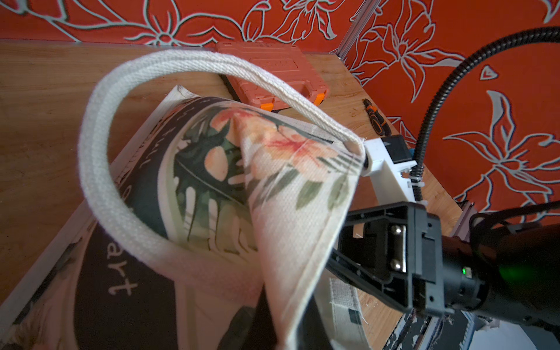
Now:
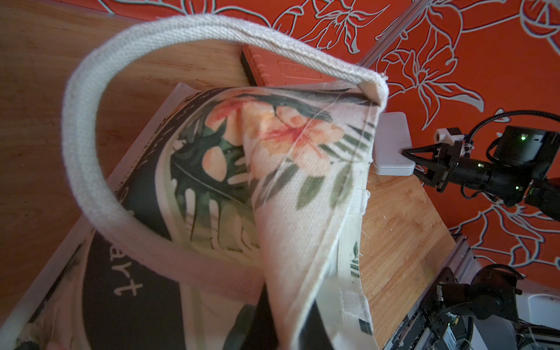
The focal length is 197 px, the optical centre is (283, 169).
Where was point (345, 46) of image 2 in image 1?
[321, 33]
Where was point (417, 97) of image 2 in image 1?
[401, 70]
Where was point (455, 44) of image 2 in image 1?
[430, 9]
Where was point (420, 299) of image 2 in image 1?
hidden
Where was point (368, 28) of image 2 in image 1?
[341, 11]
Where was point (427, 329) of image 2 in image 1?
hidden
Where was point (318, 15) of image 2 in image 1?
[285, 6]
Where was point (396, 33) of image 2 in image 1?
[370, 10]
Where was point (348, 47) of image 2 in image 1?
[323, 34]
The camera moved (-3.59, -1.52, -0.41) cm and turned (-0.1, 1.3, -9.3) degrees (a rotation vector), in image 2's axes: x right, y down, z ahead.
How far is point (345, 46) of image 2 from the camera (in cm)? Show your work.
Match in image 1: (321, 33)
Lens distortion: small, but non-square pixels can throw off triangulation
Depth by eye ≈ 74.1 cm
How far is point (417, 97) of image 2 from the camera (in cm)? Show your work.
Match in image 1: (401, 70)
Lens distortion: small, but non-square pixels can throw off triangulation
Depth by eye ≈ 74.3 cm
